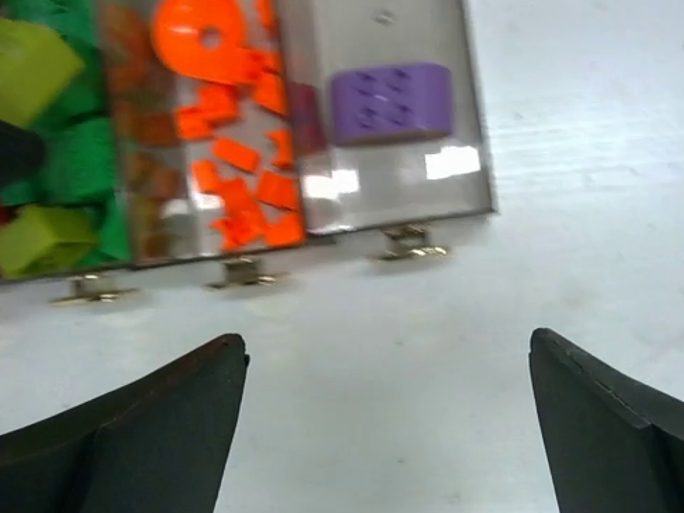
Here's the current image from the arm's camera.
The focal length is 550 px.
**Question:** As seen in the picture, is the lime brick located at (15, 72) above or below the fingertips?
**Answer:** above

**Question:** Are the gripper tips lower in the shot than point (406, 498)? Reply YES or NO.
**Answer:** NO

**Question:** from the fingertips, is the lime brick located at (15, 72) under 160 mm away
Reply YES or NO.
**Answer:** NO

